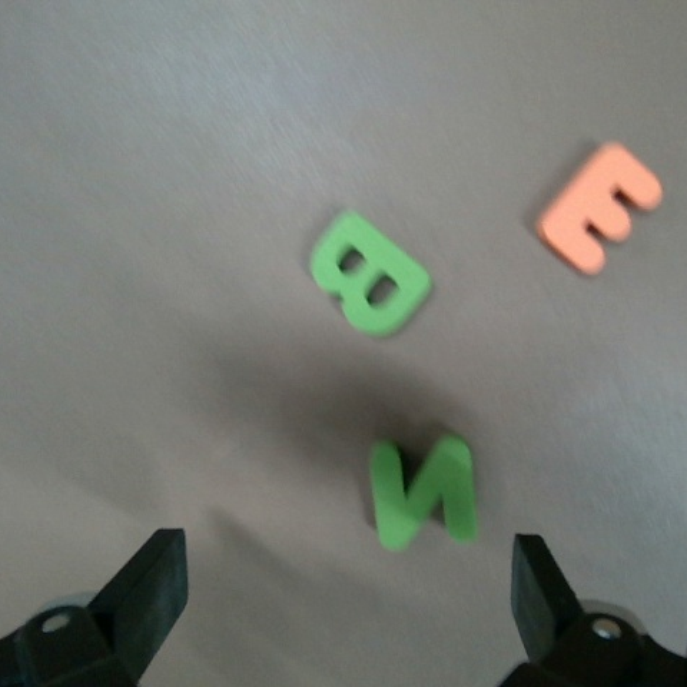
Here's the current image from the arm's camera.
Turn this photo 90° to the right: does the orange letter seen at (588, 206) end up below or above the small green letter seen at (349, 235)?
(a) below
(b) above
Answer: a
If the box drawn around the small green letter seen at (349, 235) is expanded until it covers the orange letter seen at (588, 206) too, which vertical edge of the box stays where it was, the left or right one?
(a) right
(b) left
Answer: b
